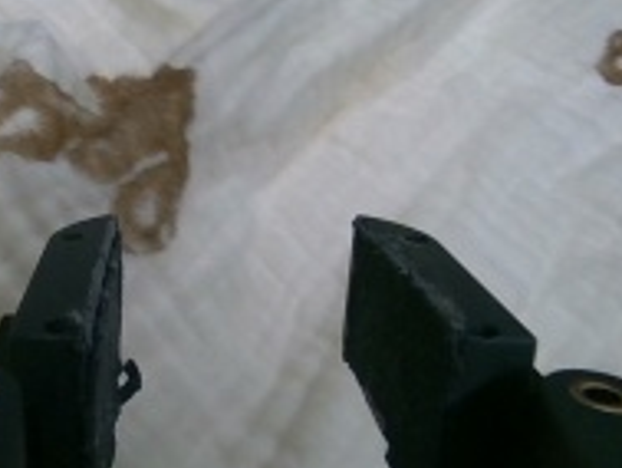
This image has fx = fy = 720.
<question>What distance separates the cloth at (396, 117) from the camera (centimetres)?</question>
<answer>Somewhere near 21 cm.</answer>
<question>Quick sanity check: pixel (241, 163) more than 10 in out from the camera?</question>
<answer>No</answer>
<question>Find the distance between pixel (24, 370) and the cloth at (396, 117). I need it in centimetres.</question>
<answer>Just about 15 cm.</answer>
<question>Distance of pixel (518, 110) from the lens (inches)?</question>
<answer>That's 9 in.</answer>
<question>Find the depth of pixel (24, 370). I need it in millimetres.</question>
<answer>70 mm from the camera.</answer>
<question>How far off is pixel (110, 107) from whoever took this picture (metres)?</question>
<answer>Approximately 0.17 m.</answer>
